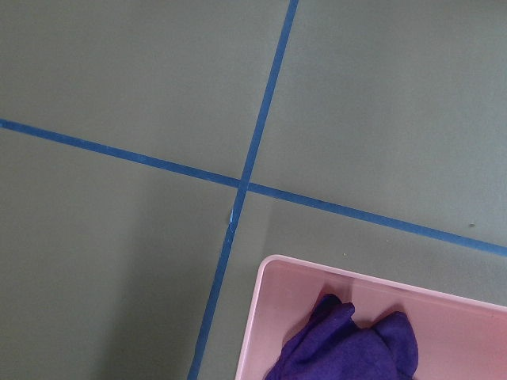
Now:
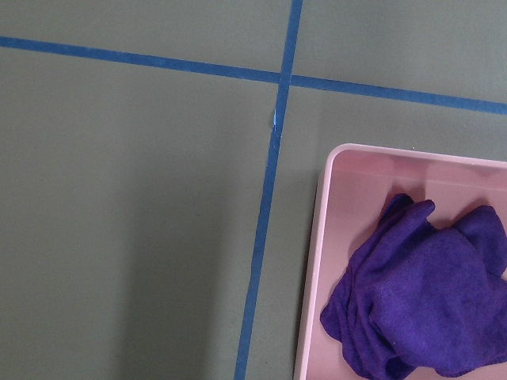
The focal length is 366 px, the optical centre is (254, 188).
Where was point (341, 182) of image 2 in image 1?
[281, 278]
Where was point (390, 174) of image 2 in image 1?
[323, 275]
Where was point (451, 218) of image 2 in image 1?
[372, 319]
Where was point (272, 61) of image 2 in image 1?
[234, 169]
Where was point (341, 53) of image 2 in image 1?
[291, 170]
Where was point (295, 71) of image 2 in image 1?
[252, 180]
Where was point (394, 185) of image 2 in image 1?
[325, 284]
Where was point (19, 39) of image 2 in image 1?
[23, 126]
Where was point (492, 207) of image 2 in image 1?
[405, 314]
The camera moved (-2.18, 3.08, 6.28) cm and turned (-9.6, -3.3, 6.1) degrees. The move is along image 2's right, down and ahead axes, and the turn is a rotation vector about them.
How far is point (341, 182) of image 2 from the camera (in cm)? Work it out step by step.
In image 1: (281, 278)
Lens distortion: small
Corrected for the turn = (281, 278) rotated by (9.6, 3.3, -6.1) degrees = (307, 211)
Disparity in x = 307 - 341 = -34 px
Pixels from centre = 307 - 254 = 53 px
Depth = (focal length * move right - pixels from centre * move ahead) / disparity = (366 * (-2.18) - 53 * 6.28) / (-34) = (-797.88 - 332.84) / (-34) = -1130.72 / (-34) = 33.3 cm
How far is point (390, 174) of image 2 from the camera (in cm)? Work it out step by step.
In image 1: (323, 275)
Lens distortion: small
Corrected for the turn = (323, 275) rotated by (9.6, 3.3, -6.1) degrees = (349, 204)
Disparity in x = 349 - 390 = -41 px
Pixels from centre = 349 - 254 = 95 px
Depth = (focal length * move right - pixels from centre * move ahead) / disparity = (366 * (-2.18) - 95 * 6.28) / (-41) = (-797.88 - 596.6) / (-41) = -1394.48 / (-41) = 34.0 cm
